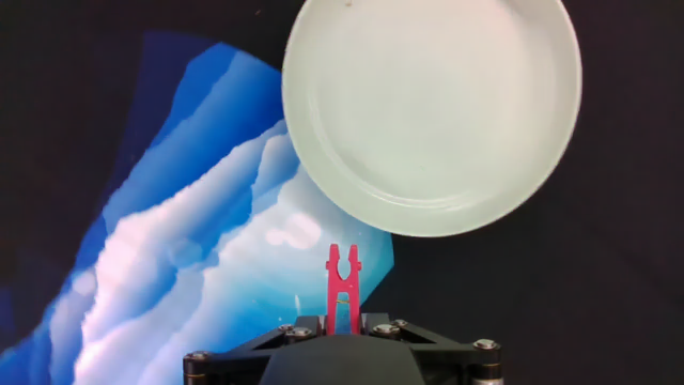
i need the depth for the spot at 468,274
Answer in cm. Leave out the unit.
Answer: 38.8
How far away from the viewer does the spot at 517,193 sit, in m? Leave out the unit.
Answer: 0.349
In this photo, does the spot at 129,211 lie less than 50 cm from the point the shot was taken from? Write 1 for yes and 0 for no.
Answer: 1
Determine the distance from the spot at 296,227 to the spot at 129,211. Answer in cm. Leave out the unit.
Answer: 12.6
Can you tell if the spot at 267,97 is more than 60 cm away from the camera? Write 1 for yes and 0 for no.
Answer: 0
